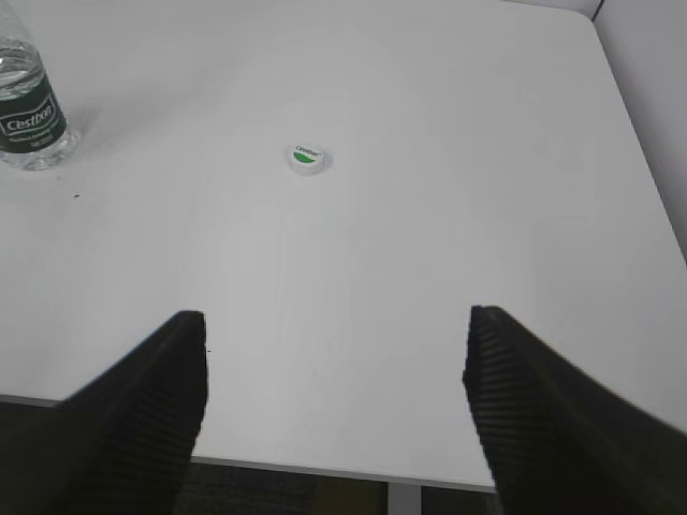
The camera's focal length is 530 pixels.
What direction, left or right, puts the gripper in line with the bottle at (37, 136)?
Left, no doubt.
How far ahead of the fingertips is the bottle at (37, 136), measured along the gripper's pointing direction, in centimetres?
Roughly 30.6 cm.
